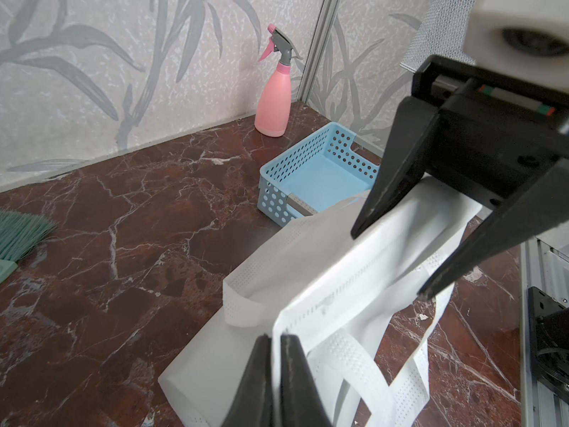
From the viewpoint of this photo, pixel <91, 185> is 37.3 centimetres away.
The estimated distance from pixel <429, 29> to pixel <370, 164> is 29.1 centimetres.
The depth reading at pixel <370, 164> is 56.7 centimetres.
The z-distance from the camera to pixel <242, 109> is 67.7 centimetres.
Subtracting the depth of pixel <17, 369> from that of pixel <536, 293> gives 26.3 centimetres.
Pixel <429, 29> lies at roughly 52.2 centimetres from the camera.
